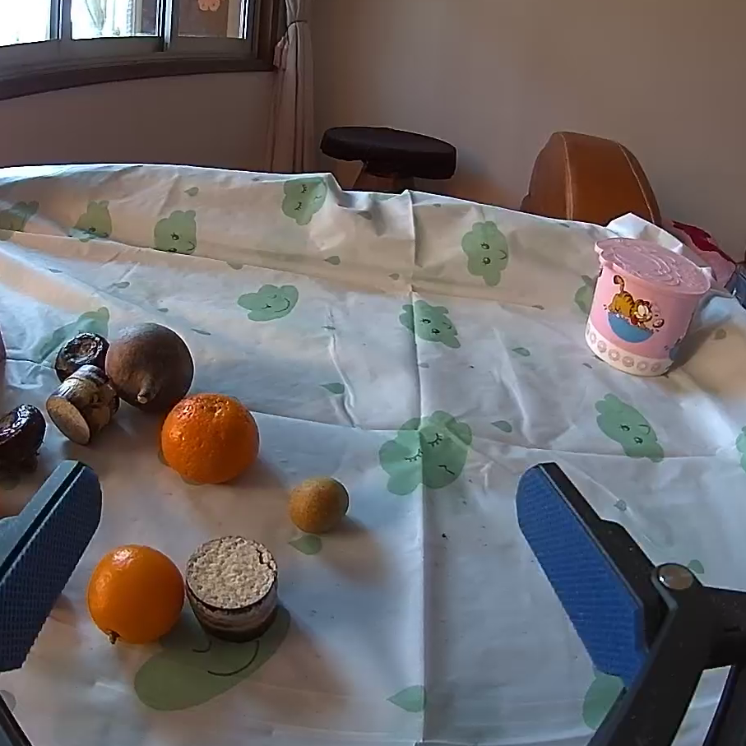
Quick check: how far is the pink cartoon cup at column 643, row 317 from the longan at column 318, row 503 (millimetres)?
roughly 282 millimetres
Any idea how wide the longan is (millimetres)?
roughly 26 millimetres
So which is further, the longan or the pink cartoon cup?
the pink cartoon cup
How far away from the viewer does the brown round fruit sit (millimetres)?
roughly 251 millimetres
